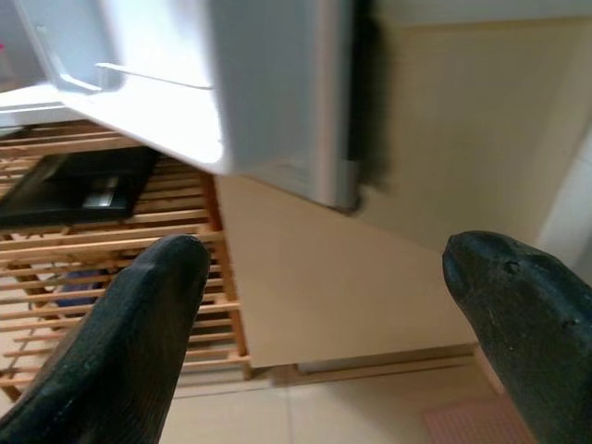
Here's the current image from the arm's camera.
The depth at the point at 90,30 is 41.1 centimeters.
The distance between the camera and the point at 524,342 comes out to 7.2 centimeters.
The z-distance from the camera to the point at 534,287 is 6.8 centimeters.
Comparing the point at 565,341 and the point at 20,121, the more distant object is the point at 20,121.
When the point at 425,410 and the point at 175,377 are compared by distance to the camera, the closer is the point at 175,377.
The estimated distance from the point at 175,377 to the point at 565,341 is 7.3 centimeters.
